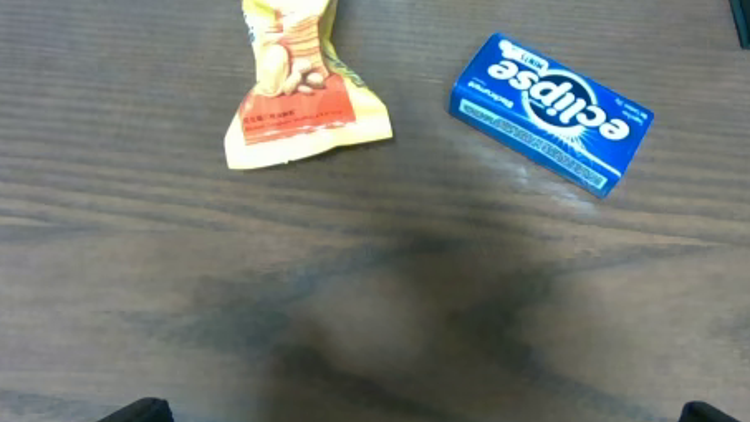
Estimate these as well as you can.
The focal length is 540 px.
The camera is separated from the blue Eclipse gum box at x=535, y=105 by 0.22 m.
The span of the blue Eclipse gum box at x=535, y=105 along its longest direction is 0.08 m.
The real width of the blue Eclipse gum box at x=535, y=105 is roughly 0.04 m.
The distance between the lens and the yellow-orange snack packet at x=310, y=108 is 0.21 m.
